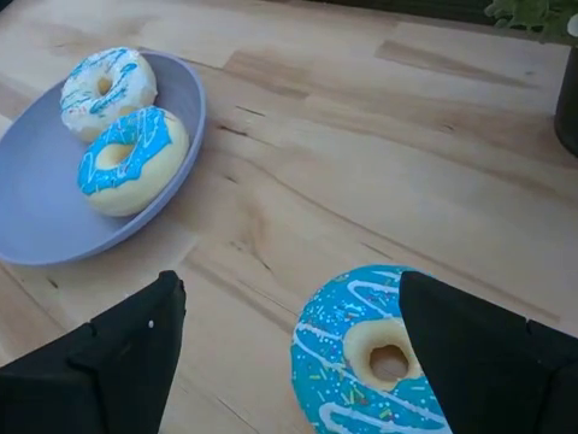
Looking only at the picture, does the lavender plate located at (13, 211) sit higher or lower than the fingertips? Higher
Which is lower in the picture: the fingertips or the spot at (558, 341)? The spot at (558, 341)
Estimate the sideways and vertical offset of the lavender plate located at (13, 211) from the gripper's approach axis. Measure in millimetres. Left by 197 mm; down by 42 mm
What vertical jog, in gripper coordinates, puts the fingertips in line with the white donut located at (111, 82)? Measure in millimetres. Up by 50 mm
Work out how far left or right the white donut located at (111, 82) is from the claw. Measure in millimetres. Left by 124 mm
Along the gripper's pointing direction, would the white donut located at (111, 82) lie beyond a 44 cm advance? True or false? False
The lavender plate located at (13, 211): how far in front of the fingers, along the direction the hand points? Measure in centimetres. 18.6 cm
